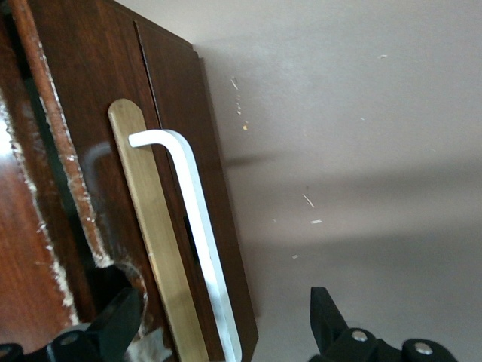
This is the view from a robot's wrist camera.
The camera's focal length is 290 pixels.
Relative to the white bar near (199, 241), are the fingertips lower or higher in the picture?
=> lower
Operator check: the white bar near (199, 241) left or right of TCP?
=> left
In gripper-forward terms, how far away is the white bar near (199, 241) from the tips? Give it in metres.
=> 0.006 m
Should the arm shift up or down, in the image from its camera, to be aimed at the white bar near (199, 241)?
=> up
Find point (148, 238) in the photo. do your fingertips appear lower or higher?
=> lower
